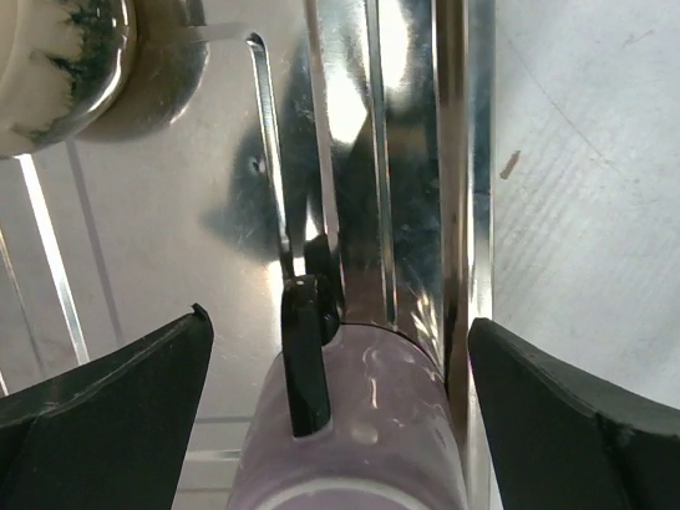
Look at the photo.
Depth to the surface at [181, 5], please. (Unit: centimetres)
around 19.1 cm

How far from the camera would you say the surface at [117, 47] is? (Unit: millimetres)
around 169 mm

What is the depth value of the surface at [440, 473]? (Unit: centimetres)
around 15.2 cm

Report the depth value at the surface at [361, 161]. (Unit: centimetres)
around 20.2 cm

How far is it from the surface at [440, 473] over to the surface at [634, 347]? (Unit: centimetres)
around 12.4 cm

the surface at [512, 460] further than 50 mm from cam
yes

